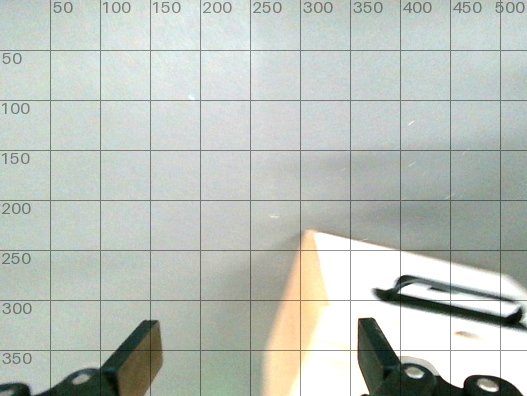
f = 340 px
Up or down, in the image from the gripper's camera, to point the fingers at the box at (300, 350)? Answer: down
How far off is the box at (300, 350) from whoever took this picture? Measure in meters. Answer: 0.379
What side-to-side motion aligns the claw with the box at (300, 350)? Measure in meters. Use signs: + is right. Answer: 0.032
